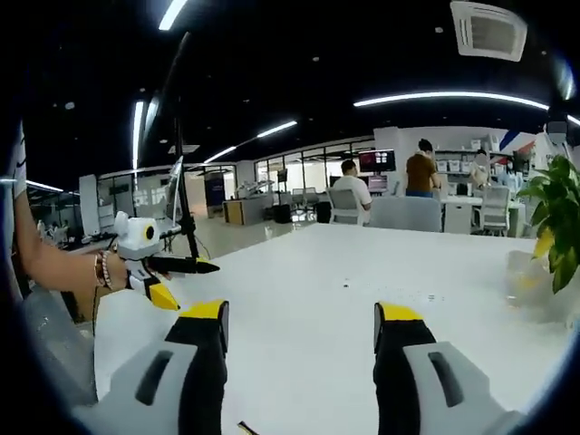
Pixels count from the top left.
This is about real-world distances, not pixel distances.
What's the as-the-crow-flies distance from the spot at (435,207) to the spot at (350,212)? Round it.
About 1.4 meters.
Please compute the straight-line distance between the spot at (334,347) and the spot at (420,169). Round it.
About 2.3 meters.
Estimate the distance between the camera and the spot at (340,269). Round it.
About 0.5 meters.
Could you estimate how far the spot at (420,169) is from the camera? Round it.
About 1.9 meters.
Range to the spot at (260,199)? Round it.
About 5.4 meters.
